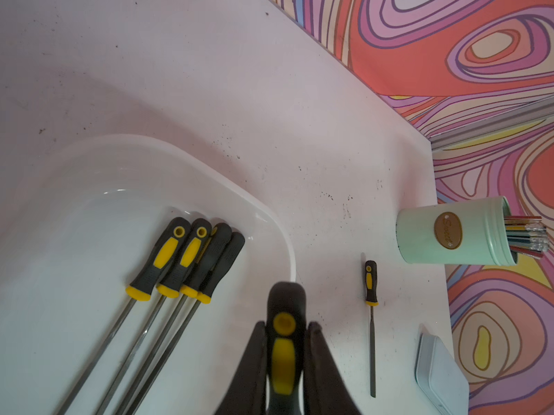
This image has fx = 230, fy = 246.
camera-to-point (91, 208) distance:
167mm.
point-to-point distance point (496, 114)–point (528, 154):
118mm.
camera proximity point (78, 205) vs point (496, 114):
Point (78, 205).
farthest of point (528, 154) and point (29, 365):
Point (528, 154).
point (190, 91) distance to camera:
227mm.
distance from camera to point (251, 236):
217mm.
